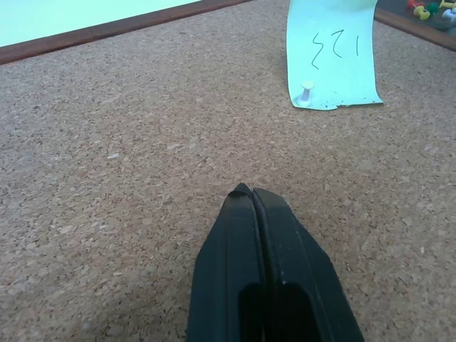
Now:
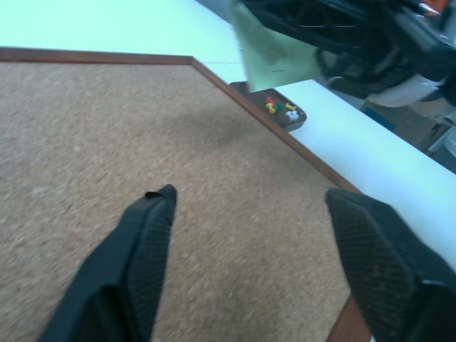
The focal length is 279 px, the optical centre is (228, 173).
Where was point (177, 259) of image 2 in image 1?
[339, 208]
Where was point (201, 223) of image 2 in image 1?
[358, 162]
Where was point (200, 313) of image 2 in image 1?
[385, 275]
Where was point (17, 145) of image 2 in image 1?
[145, 106]
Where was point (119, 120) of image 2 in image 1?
[234, 64]
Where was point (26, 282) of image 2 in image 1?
[181, 240]
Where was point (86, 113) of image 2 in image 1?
[200, 63]
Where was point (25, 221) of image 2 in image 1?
[167, 179]
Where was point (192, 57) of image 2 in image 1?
out of view
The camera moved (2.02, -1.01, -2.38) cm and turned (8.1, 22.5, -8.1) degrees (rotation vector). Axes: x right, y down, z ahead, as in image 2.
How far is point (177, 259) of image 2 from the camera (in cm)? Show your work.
In image 1: (339, 208)
Lens distortion: small
Corrected for the turn = (339, 208) rotated by (-8.1, -22.5, 8.1) degrees = (217, 253)
Disparity in x = 217 - 177 = 40 px
Pixels from centre = 217 - 228 = -11 px
Depth = (focal length * move right - pixels from centre * move ahead) / disparity = (279 * 2.02 - (-11) * (-2.38)) / 40 = (563.58 - 26.18) / 40 = 537.4 / 40 = 13.4 cm
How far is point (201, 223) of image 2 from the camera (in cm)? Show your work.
In image 1: (358, 162)
Lens distortion: small
Corrected for the turn = (358, 162) rotated by (-8.1, -22.5, 8.1) degrees = (238, 211)
Disparity in x = 238 - 201 = 37 px
Pixels from centre = 238 - 228 = 10 px
Depth = (focal length * move right - pixels from centre * move ahead) / disparity = (279 * 2.02 - 10 * (-2.38)) / 37 = (563.58 - (-23.8)) / 37 = 587.38 / 37 = 15.9 cm
